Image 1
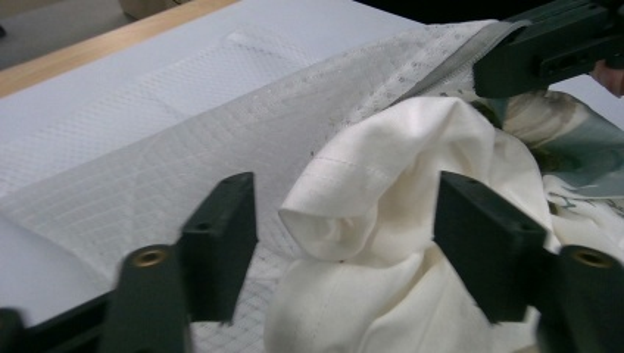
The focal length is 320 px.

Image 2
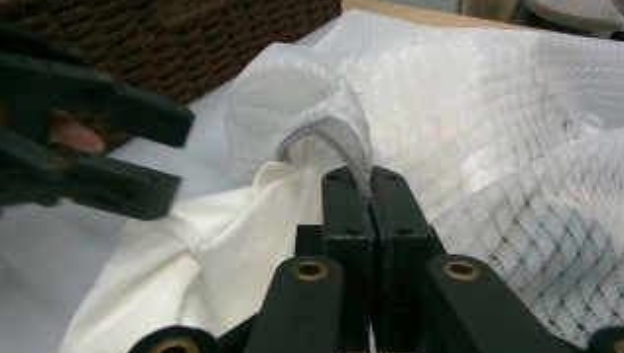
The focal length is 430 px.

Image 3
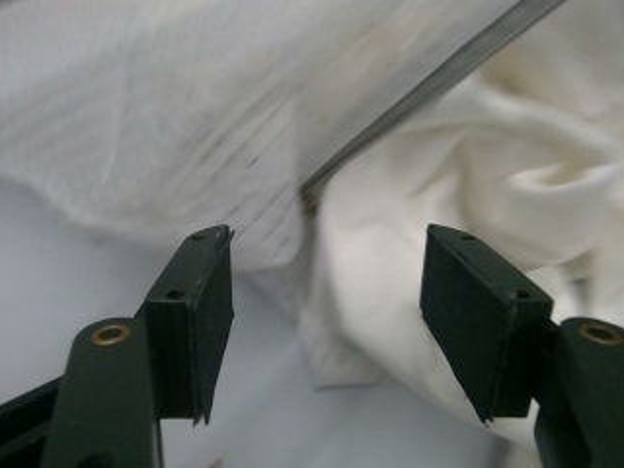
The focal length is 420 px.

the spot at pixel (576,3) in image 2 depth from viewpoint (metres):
1.57
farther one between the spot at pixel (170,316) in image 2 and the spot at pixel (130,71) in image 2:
spot at pixel (130,71) in image 2
